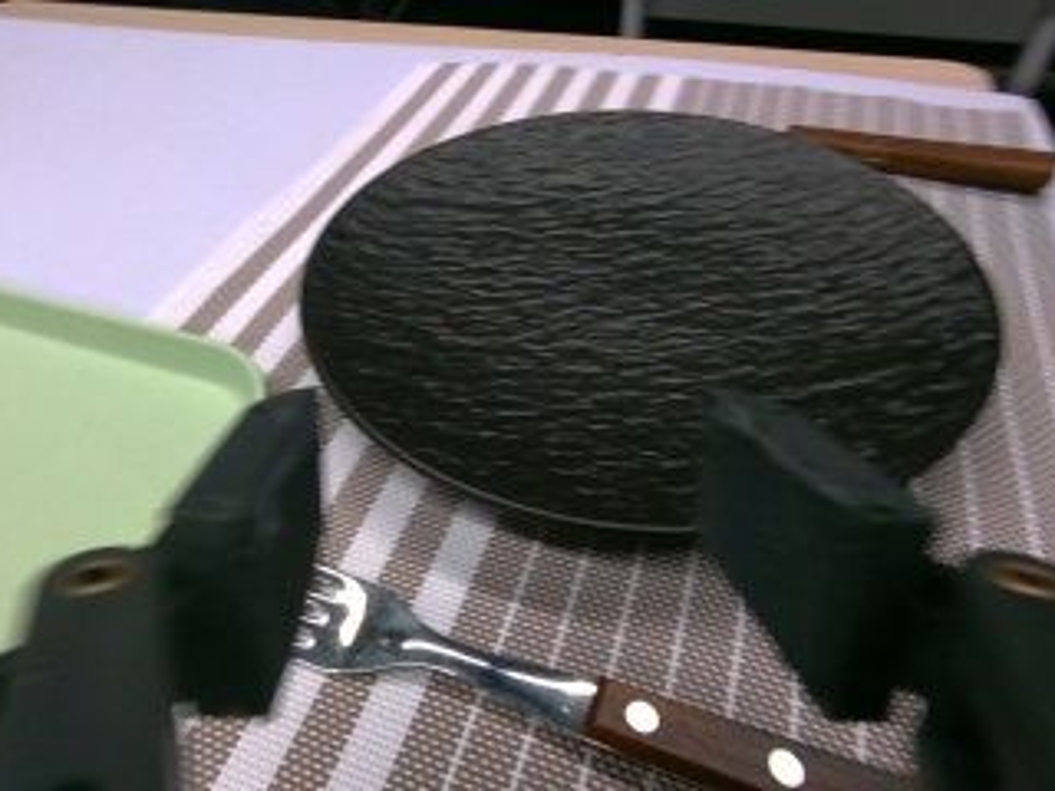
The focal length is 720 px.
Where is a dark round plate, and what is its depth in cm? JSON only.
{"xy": [595, 265], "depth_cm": 25.3}
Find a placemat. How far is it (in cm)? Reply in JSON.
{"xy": [614, 604], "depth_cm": 17.0}
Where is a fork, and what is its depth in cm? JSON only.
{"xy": [361, 634], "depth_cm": 16.8}
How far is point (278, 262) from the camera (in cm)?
28.4
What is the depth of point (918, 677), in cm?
6.9
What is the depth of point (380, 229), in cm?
25.9
